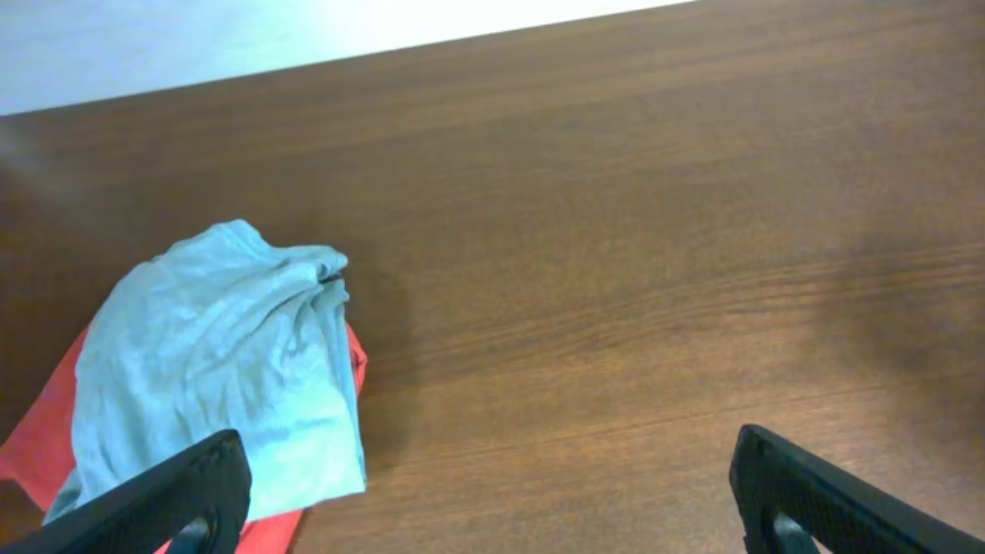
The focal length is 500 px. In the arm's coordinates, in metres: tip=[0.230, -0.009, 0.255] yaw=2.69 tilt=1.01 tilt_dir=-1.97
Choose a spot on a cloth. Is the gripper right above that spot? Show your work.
Cloth: pixel (213, 354)
Going straight down, the gripper lands at: (525, 546)
Offset right in the image ~ -0.187 m
Offset up in the image ~ 0.098 m
Image right, in the arm's axes = (cos(yaw), sin(yaw)) = (cos(2.69), sin(2.69)) = (-0.900, 0.436)
Image up, in the arm's axes = (-sin(yaw), cos(yaw)) = (-0.436, -0.900)
Move = offset right * image right + offset up * image up = -0.187 * (-0.900, 0.436) + 0.098 * (-0.436, -0.900) = (0.126, -0.170) m
Goal = tip + move = (0.230, -0.009) + (0.126, -0.170) = (0.356, -0.179) m
Length of the move = sqrt(0.126**2 + (-0.170)**2) = 0.212 m
Lined up (within 0.02 m)? 0.212 >= 0.02, so no
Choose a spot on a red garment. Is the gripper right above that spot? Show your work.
Red garment: pixel (36, 451)
Going straight down, the gripper lands at: (525, 546)
Offset right in the image ~ -0.322 m
Offset up in the image ~ 0.053 m
Image right, in the arm's axes = (cos(yaw), sin(yaw)) = (cos(2.69), sin(2.69)) = (-0.900, 0.436)
Image up, in the arm's axes = (-sin(yaw), cos(yaw)) = (-0.436, -0.900)
Move = offset right * image right + offset up * image up = -0.322 * (-0.900, 0.436) + 0.053 * (-0.436, -0.900) = (0.267, -0.188) m
Goal = tip + move = (0.230, -0.009) + (0.267, -0.188) = (0.497, -0.197) m
Length of the move = sqrt(0.267**2 + (-0.188)**2) = 0.327 m
Lined up (within 0.02 m)? 0.327 >= 0.02, so no
